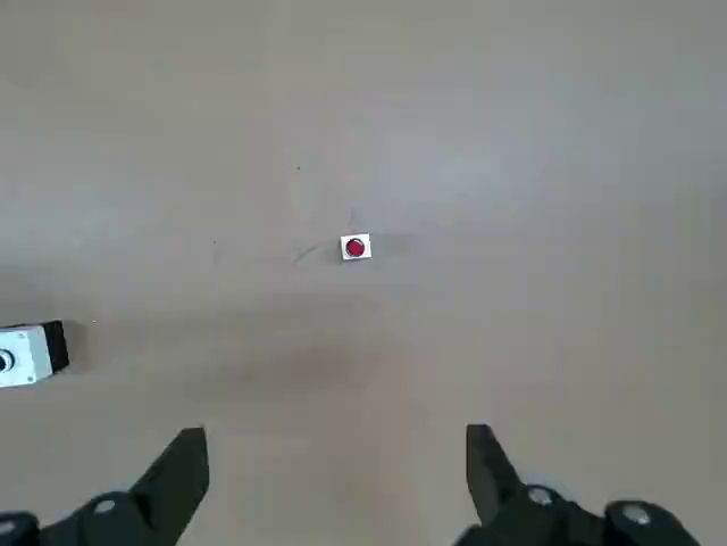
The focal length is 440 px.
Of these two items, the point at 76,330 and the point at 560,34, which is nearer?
the point at 560,34

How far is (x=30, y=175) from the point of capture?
1.996 ft

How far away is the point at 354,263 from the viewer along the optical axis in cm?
61.5

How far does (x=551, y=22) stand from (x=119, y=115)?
59.3cm

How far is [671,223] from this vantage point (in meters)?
0.602

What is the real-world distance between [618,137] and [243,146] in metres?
0.509

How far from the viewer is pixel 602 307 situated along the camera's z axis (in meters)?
0.617

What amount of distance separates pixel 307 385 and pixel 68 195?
42.8 centimetres

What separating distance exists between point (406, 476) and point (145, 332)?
43.3cm

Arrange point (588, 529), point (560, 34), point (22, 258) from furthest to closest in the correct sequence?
point (22, 258) > point (560, 34) > point (588, 529)

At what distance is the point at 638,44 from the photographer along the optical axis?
57.7 centimetres

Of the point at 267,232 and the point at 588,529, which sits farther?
the point at 267,232

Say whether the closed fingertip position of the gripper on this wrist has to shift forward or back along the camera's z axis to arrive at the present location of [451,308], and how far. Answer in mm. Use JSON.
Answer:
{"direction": "forward", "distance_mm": 465}

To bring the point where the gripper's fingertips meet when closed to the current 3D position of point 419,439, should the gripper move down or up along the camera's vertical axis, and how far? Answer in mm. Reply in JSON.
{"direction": "down", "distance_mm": 186}

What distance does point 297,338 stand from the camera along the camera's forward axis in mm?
628

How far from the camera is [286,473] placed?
2.131ft

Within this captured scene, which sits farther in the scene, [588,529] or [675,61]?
[675,61]

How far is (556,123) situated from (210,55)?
0.474 metres

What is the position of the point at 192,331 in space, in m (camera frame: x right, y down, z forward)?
(-0.247, 0.081, 0.629)

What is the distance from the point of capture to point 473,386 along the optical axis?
0.632m

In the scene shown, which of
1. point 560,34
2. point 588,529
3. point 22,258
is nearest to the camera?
point 588,529

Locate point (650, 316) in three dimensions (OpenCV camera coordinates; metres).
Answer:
(0.403, 0.059, 0.617)

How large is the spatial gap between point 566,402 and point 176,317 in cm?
57.4

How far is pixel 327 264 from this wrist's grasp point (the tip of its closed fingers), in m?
0.468

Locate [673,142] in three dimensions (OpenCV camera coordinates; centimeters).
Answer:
(41.7, -17.9, 59.0)

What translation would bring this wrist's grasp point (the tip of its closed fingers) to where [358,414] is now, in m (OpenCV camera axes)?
(-0.001, 0.148, 0.483)

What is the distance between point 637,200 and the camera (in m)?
0.599
